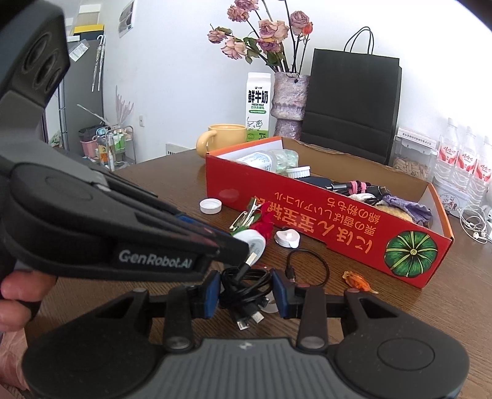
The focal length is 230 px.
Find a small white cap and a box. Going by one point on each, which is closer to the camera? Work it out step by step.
Small white cap: at (211, 205), depth ≈ 31.2 cm
Box: at (354, 229), depth ≈ 22.5 cm
Comparison: 22.5 < 31.2
Closer: box
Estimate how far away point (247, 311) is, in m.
0.131
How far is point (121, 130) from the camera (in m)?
1.514
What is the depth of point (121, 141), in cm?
150.3
